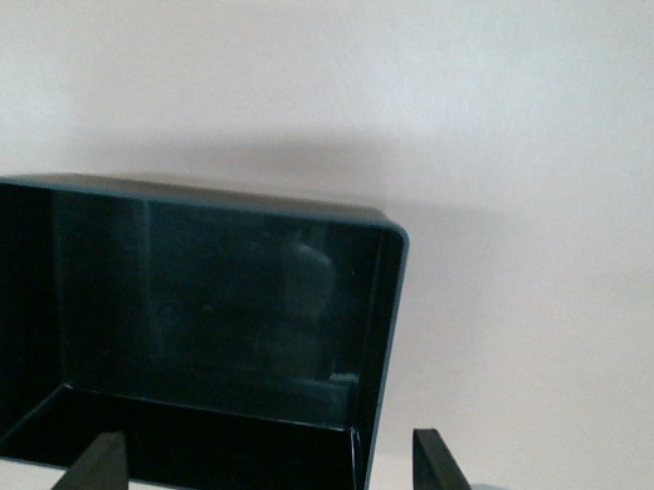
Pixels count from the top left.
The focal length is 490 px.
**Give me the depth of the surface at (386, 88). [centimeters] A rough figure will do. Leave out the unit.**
40

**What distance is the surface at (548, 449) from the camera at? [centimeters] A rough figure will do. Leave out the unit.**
47

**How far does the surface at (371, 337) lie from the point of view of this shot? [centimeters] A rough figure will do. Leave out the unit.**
43

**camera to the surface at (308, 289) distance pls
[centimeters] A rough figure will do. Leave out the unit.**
45

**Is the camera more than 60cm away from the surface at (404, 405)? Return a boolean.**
False

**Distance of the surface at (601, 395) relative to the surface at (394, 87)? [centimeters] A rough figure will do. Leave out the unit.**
34

